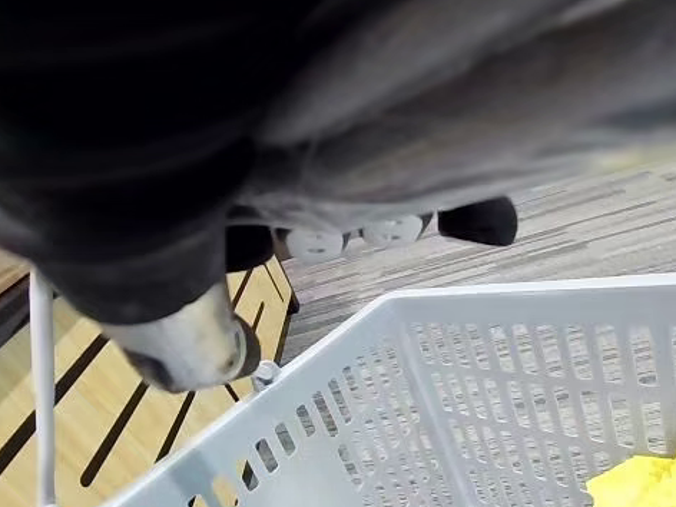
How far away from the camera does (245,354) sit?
11.0 centimetres

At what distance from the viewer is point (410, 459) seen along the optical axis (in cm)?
31.7

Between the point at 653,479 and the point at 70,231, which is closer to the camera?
the point at 70,231

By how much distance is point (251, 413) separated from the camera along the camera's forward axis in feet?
0.82

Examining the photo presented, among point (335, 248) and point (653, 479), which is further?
point (653, 479)

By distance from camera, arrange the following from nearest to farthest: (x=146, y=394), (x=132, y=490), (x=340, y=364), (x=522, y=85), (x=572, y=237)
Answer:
(x=522, y=85), (x=132, y=490), (x=340, y=364), (x=146, y=394), (x=572, y=237)

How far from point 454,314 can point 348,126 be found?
0.26 metres

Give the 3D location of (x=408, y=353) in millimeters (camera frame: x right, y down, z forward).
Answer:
(54, 76, 330)

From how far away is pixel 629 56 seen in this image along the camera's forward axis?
47 mm

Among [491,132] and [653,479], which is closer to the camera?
[491,132]

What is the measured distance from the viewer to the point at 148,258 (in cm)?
6.7

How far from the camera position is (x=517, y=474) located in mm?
312

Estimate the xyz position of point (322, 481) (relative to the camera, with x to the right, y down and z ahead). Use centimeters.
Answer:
(-1.0, 14.4, 26.8)

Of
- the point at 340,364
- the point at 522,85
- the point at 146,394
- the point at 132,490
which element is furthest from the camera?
the point at 146,394

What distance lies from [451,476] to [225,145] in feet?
1.17

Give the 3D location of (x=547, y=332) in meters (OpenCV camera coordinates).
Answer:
(0.123, 0.047, 0.261)

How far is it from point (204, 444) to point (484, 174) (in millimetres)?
228

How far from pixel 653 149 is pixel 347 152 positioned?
0.124ft

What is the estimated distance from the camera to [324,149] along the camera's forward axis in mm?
64

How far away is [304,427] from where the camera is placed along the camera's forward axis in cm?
26.5

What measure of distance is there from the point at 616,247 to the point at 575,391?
1060 mm

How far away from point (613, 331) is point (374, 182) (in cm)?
22.8

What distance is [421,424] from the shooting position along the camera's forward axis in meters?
0.33
